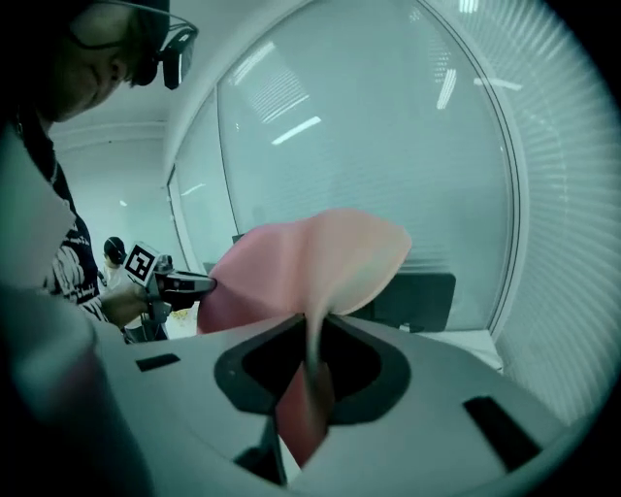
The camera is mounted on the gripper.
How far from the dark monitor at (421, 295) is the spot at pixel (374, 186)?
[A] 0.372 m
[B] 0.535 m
[A]
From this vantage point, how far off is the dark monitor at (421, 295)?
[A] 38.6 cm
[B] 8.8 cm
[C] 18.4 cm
[A]
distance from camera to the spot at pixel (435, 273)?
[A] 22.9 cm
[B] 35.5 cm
[B]
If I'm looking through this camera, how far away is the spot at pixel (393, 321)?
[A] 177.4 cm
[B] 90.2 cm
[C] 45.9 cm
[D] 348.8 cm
[C]
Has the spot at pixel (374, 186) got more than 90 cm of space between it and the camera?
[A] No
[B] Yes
[A]
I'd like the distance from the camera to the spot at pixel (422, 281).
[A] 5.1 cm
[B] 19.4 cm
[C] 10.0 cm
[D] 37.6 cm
[D]
